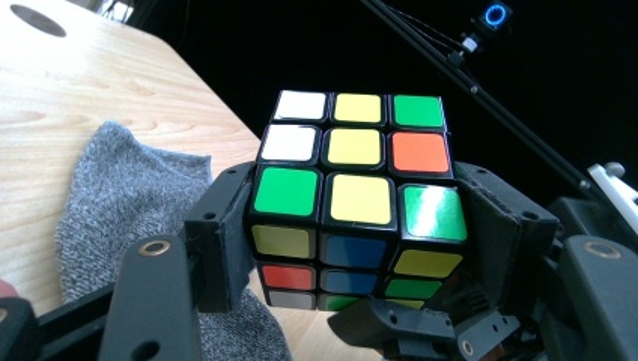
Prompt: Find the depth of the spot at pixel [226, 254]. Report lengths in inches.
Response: The spot at pixel [226, 254] appears at a camera distance of 3.0 in.

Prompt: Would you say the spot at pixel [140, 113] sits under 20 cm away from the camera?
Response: nope

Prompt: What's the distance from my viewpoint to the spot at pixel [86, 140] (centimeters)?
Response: The spot at pixel [86, 140] has a depth from the camera of 27.1 cm.

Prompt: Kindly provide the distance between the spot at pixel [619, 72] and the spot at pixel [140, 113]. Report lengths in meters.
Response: The vector from the spot at pixel [619, 72] to the spot at pixel [140, 113] has a length of 1.304 m.

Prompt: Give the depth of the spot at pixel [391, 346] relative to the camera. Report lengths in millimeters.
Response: From where the picture was taken, the spot at pixel [391, 346] is about 113 mm away.

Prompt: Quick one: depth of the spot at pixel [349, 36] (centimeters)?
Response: The spot at pixel [349, 36] lies at roughly 123.7 cm from the camera.

